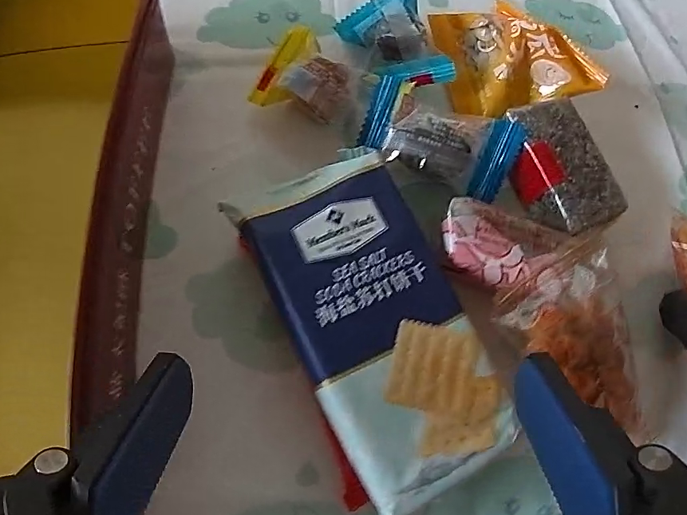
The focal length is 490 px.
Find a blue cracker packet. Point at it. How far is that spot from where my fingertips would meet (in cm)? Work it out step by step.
Where the fingertips would meet: pixel (355, 356), depth: about 13.1 cm
Blue cracker packet: pixel (343, 256), depth: about 15.8 cm
Ahead = object depth - fingertip depth = 15.8 - 13.1 = 2.7 cm
Right of the fingertips: about -0.4 cm
Down from the fingertips: about -2.6 cm
Straight-line distance = sqrt(ahead^2 + right^2 + down^2) = sqrt(2.7^2 + (-0.4)^2 + (-2.6)^2) = 3.8 cm
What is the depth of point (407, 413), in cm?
14.3
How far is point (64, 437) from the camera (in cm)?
15.2
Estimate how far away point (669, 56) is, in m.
0.260
